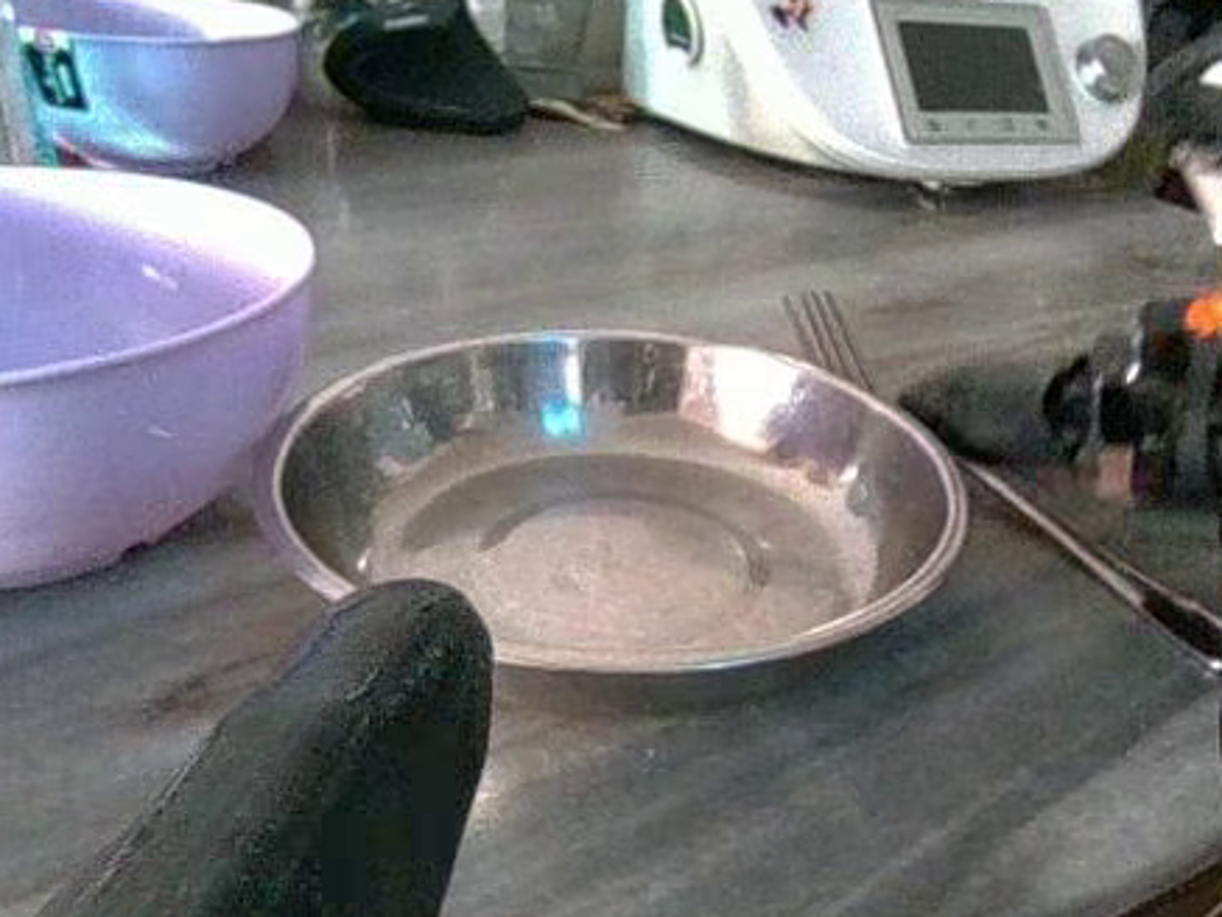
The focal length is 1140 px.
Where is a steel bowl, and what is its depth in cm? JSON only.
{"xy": [647, 504], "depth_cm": 29.9}
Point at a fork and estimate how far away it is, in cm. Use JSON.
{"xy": [1201, 633], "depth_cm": 28.2}
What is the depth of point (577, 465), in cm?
30.5
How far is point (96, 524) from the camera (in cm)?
22.8
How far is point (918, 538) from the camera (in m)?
0.27
